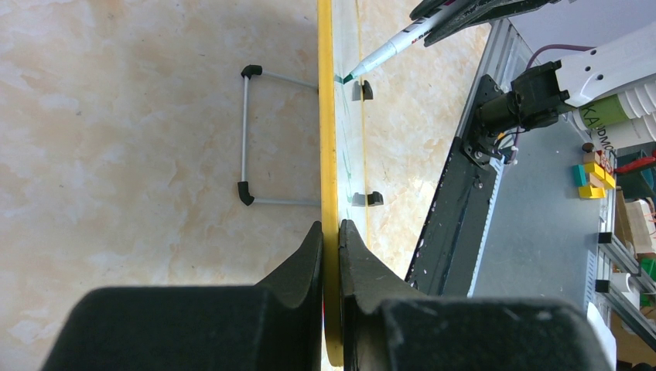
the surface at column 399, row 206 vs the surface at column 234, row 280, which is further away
The surface at column 399, row 206

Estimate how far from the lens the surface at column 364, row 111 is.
Approximately 46.6 centimeters

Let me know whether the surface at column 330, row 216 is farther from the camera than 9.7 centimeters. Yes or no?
Yes

